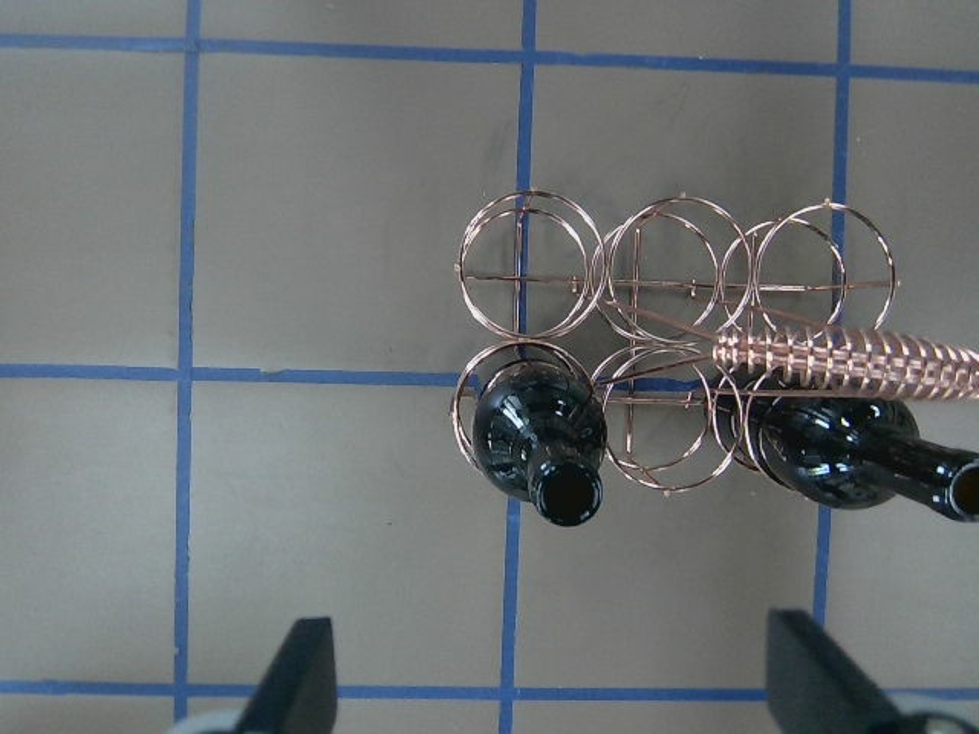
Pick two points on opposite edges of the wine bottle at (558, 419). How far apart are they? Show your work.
True span ≈ 7.3 cm
Opposite edges: (511, 494), (584, 379)
Span in the image = √((584 − 511)² + (494 − 379)²) = 136 px
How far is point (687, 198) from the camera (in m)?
0.454
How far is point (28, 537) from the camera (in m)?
0.523
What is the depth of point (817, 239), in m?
0.534
